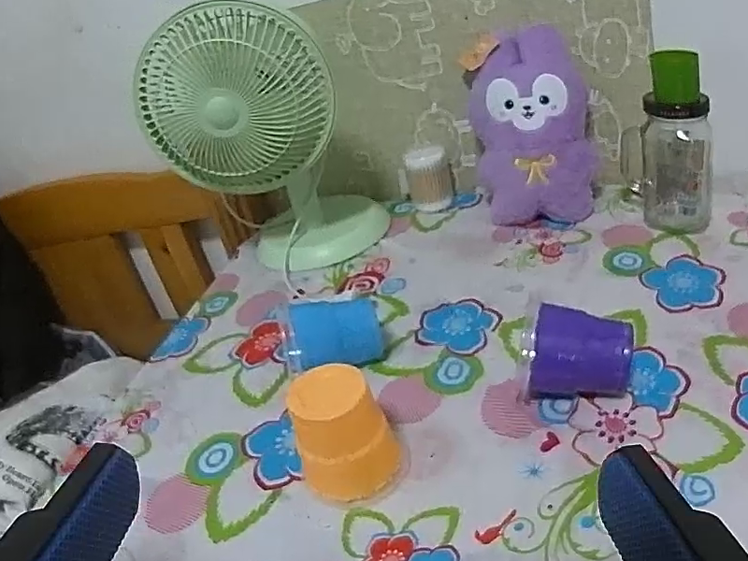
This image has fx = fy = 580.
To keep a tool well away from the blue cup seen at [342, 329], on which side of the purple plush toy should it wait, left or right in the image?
right
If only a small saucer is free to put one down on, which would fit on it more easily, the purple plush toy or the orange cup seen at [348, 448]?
the orange cup
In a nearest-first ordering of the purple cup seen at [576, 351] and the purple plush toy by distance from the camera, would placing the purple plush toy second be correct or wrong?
correct
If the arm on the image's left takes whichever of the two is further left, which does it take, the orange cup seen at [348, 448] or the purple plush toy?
the orange cup
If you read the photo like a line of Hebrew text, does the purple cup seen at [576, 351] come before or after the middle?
before
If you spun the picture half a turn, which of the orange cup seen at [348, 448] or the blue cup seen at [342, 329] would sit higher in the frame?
the orange cup
